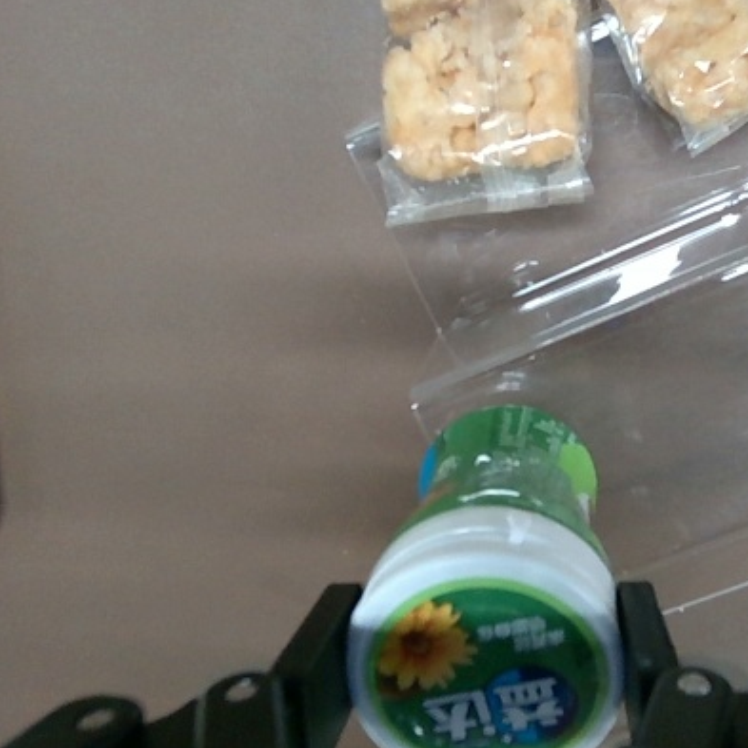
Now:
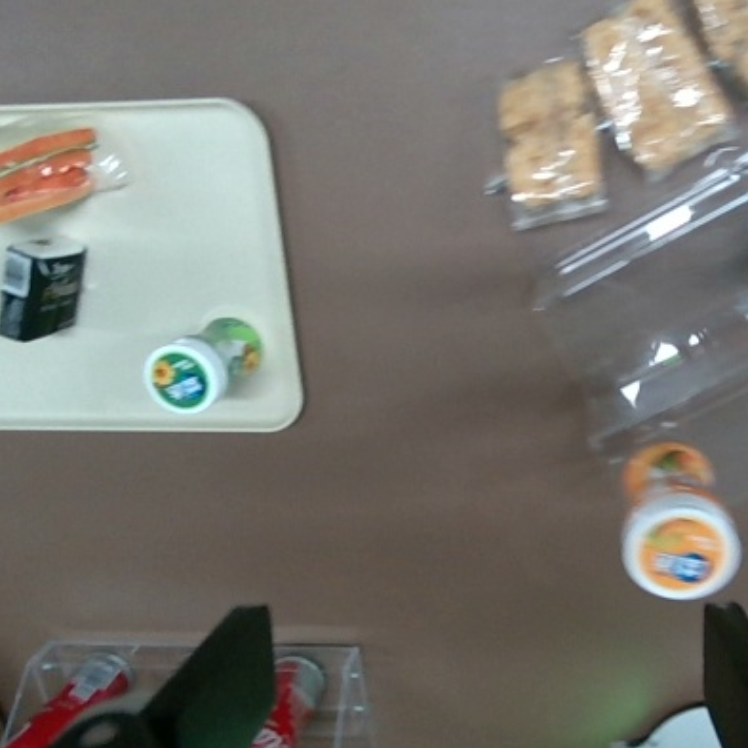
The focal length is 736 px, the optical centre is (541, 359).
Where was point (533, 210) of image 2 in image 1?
[432, 184]
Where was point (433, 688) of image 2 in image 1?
out of view
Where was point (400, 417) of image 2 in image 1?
[168, 557]
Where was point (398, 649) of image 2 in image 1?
out of view
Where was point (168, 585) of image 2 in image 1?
out of view
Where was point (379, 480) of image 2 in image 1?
[125, 663]
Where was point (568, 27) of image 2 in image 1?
out of view
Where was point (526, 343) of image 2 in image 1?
[410, 447]
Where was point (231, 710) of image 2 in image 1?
on the gripper
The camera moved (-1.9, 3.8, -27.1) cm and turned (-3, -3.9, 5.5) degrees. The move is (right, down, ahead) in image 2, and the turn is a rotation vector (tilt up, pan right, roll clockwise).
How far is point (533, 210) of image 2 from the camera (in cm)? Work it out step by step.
In image 1: (432, 184)
Lens distortion: small
Corrected for the turn = (432, 184) rotated by (3, 3.9, -5.5) degrees = (463, 153)
Disparity in x = 463 - 533 = -70 px
Pixels from centre = 463 - 541 = -78 px
Depth = (focal length × move right - pixels from centre × move ahead) / disparity = (736 × (-1.9) - (-78) × (-27.1)) / (-70) = (-1398.4 - 2113.8) / (-70) = -3512.2 / (-70) = 50.2 cm
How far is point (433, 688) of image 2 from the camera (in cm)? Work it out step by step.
In image 1: out of view, so can't triangulate
Estimated depth ≈ 70.3 cm
